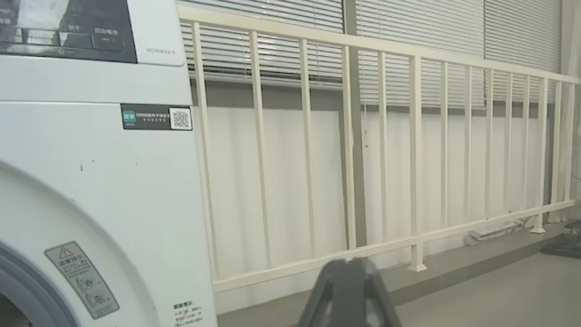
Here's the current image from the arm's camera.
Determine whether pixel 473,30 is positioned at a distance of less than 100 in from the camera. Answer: yep
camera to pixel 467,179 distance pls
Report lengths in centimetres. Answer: 185.8 cm
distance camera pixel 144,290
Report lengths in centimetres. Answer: 44.3 cm
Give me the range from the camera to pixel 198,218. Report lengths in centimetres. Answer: 46.5 cm
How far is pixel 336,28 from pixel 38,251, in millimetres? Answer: 1320 mm
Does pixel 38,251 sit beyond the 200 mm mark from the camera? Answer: yep
